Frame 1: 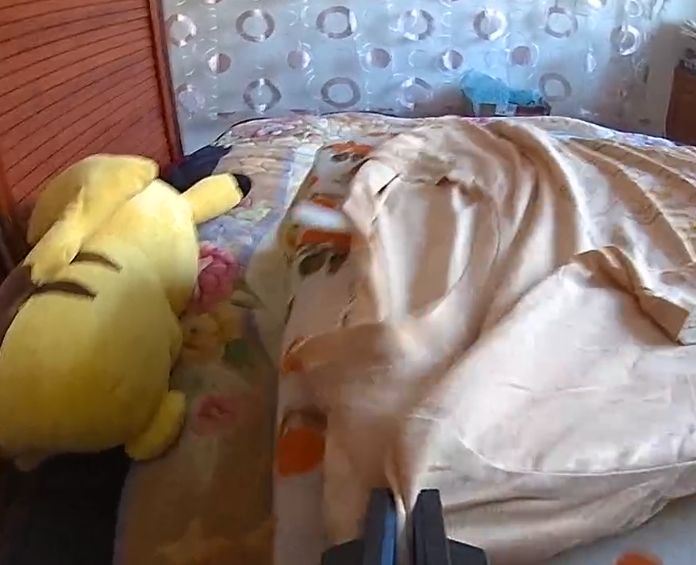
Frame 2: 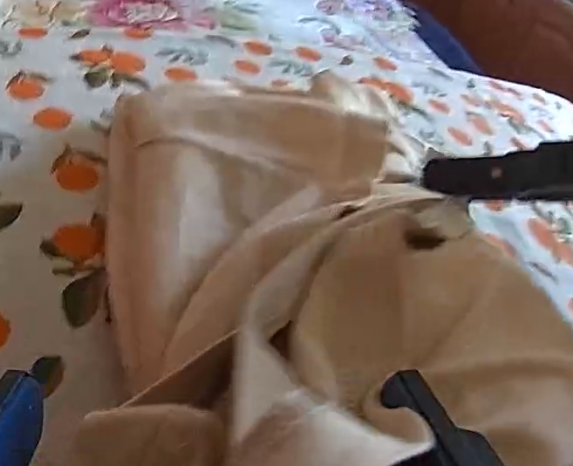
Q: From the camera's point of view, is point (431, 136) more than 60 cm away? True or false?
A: false
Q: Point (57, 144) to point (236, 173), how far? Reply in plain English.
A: Somewhere around 9.4 cm.
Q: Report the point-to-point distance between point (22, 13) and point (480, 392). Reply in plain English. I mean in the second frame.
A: They're about 101.3 cm apart.
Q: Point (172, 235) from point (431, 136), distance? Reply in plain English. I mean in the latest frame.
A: Best guess: 21.7 cm.
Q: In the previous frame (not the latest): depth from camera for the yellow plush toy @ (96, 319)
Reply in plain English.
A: Its depth is about 39.0 cm.
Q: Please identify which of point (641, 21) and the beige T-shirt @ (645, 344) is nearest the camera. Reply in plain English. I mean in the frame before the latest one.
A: The beige T-shirt @ (645, 344), it seems.
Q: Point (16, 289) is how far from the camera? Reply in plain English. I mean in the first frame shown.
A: Looks like 37.9 cm.
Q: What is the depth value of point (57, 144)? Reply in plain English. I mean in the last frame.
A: Looks like 23.5 cm.
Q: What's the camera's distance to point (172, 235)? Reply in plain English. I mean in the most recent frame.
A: Depth: 18.1 cm.
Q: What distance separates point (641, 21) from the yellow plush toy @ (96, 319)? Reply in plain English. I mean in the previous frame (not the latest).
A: Close to 230.9 cm.
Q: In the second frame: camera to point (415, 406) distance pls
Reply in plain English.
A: 10.0 cm, roughly.
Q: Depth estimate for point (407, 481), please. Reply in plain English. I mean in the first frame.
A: About 12.0 cm.
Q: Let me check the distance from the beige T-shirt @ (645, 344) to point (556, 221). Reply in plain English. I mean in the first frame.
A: They're about 11.1 cm apart.
